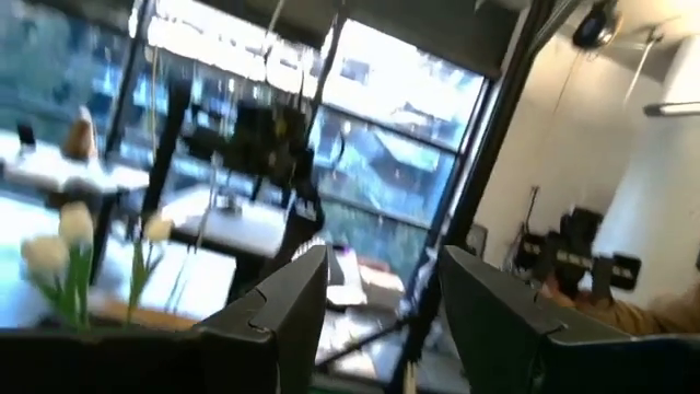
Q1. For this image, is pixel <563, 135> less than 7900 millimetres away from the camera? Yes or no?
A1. yes

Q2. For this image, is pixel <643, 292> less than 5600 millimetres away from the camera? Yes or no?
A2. yes

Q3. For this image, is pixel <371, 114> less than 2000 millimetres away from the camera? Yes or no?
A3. no

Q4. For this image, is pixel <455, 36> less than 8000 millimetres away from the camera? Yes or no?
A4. yes

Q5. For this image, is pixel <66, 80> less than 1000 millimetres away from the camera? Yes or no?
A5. no

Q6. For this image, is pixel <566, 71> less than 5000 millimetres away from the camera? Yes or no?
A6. yes

